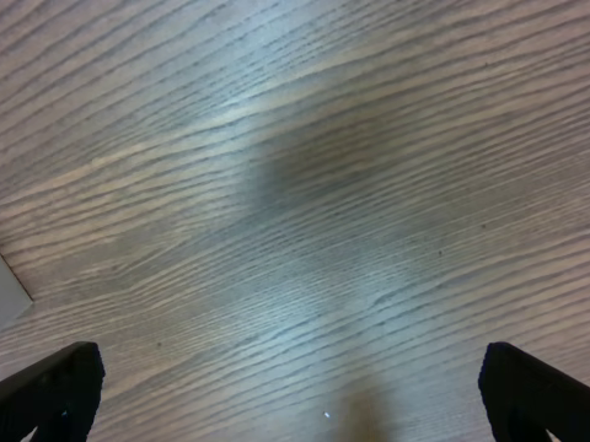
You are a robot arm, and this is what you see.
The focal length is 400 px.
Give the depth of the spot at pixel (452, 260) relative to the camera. Maybe 0.280 m.
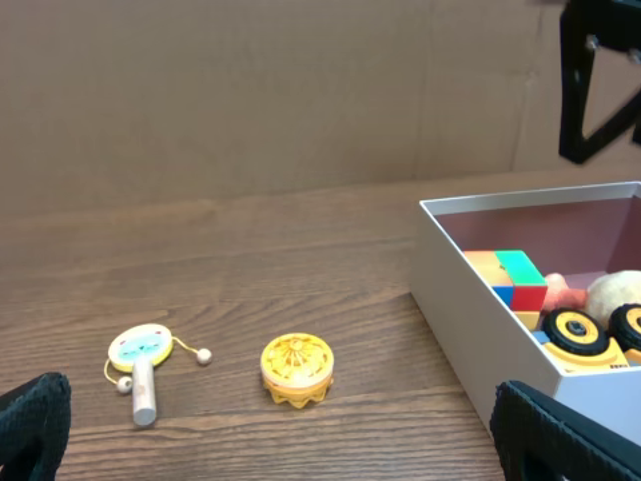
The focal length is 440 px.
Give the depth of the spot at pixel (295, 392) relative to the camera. Maybe 0.286 m.
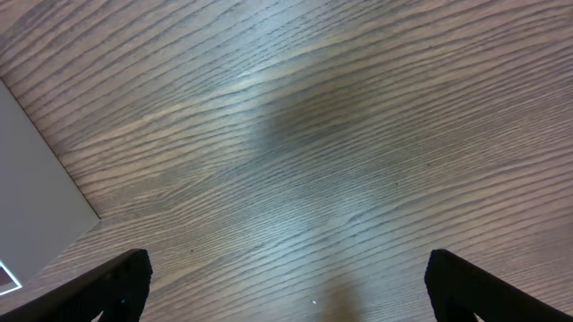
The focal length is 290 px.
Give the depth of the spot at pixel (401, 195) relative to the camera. Maybe 0.279 m.
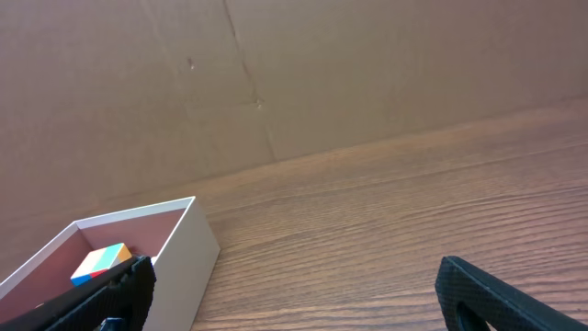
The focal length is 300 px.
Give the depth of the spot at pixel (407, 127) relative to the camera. Maybe 0.600 m.
